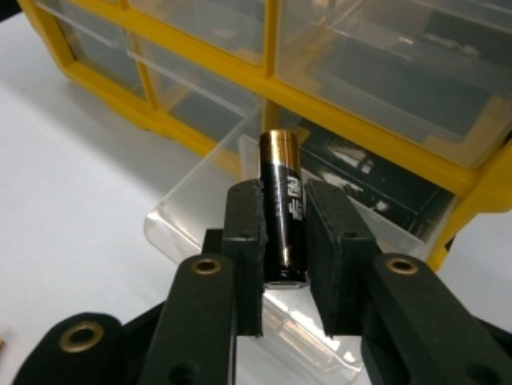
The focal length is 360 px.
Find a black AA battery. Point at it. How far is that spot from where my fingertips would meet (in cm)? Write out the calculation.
Where the fingertips would meet: pixel (279, 208), depth ~ 11.2 cm
Black AA battery: pixel (278, 156), depth ~ 9.4 cm
Ahead = object depth - fingertip depth = 9.4 - 11.2 = -1.8 cm
Right of the fingertips ~ -0.2 cm
Down from the fingertips ~ -1.5 cm
Distance = sqrt(ahead**2 + right**2 + down**2) = sqrt((-1.8)**2 + (-0.2)**2 + (-1.5)**2) = 2.4 cm
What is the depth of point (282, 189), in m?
0.089
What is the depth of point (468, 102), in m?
0.142
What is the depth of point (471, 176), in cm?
16.1
